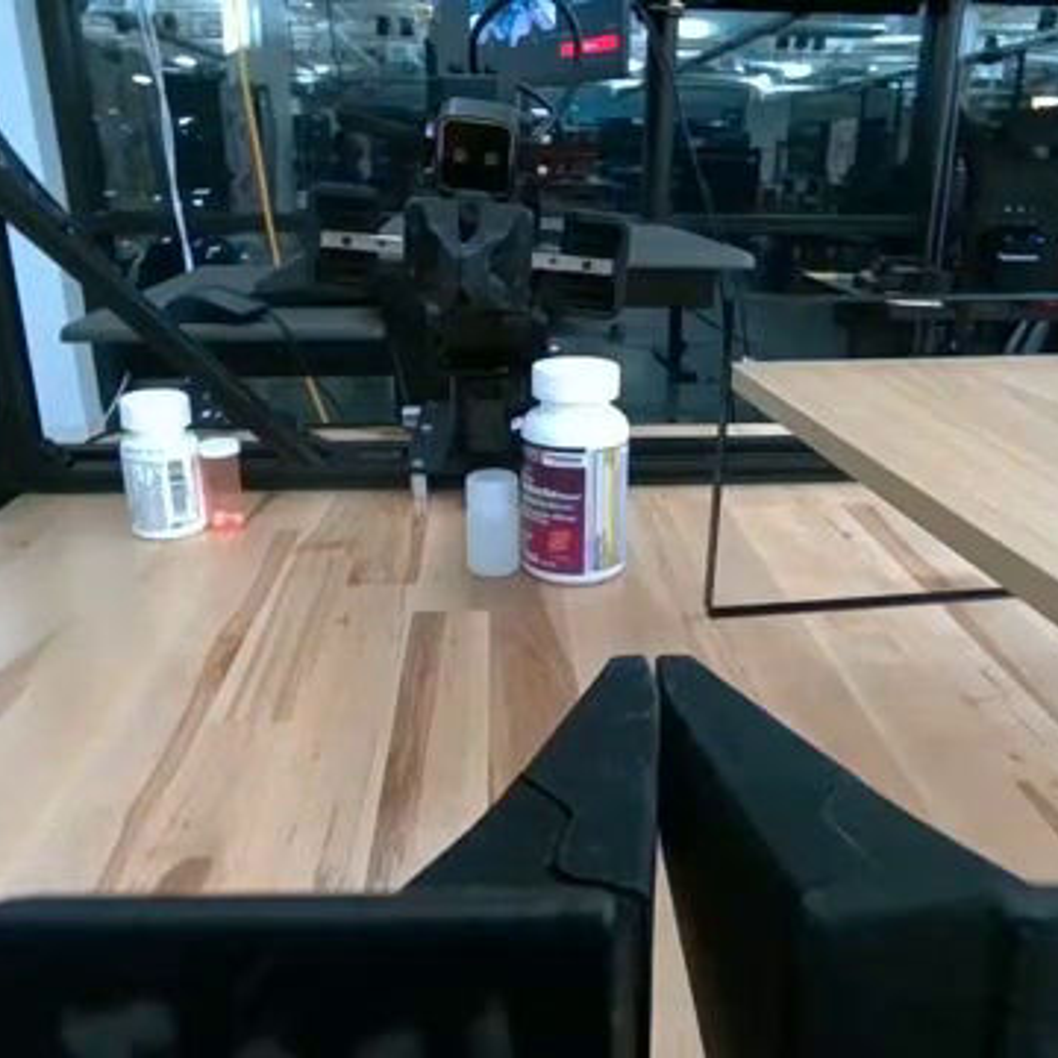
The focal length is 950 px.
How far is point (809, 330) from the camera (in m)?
3.26
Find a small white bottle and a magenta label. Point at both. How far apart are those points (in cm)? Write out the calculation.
Small white bottle: pixel (492, 521), depth ≈ 59.0 cm
Magenta label: pixel (571, 506), depth ≈ 56.9 cm
Offset across the image ≈ 5.0 cm
Depth offset = 59.0 - 56.9 = 2.1 cm
Distance = sqrt(offset across the image^2 + depth offset^2) = sqrt(5.0^2 + 2.1^2) = 5.4 cm
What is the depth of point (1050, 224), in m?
2.35
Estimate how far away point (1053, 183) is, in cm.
232.3
